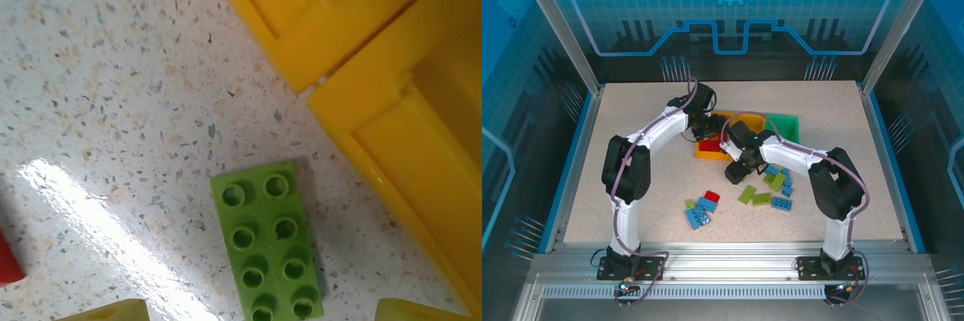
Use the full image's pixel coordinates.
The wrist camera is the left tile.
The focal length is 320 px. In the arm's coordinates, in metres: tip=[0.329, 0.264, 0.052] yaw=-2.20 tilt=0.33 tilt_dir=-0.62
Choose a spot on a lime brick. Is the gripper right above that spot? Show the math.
Lime brick: at (267, 246)
Spot straight below the gripper: (260, 278)
Gap right in the image ≈ 0.003 m
Gap up in the image ≈ 0.012 m
Image right, in the arm's axes = (cos(yaw), sin(yaw)) = (cos(-2.20), sin(-2.20)) = (-0.589, -0.808)
Image up, in the arm's axes = (-sin(yaw), cos(yaw)) = (0.808, -0.589)
Move = gap right × image right + gap up × image up = 0.003 × (-0.589, -0.808) + 0.012 × (0.808, -0.589) = (0.008, -0.009) m
Target = tip + move = (0.329, 0.264) + (0.008, -0.009) = (0.337, 0.255) m
Length of the move = √(0.008² + (-0.009)²) = 0.012 m
Lined up (within 0.02 m)? 0.012 < 0.02, so yes
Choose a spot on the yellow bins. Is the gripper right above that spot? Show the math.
Yellow bins: at (401, 113)
Spot straight below the gripper: (260, 278)
Gap right in the image ≈ 0.035 m
Gap up in the image ≈ 0.056 m
Image right, in the arm's axes = (cos(yaw), sin(yaw)) = (cos(-2.20), sin(-2.20)) = (-0.589, -0.808)
Image up, in the arm's axes = (-sin(yaw), cos(yaw)) = (0.808, -0.589)
Move = gap right × image right + gap up × image up = 0.035 × (-0.589, -0.808) + 0.056 × (0.808, -0.589) = (0.025, -0.061) m
Target = tip + move = (0.329, 0.264) + (0.025, -0.061) = (0.354, 0.203) m
Length of the move = √(0.025² + (-0.061)²) = 0.066 m
Lined up (within 0.02 m)? 0.066 ≥ 0.02, so no
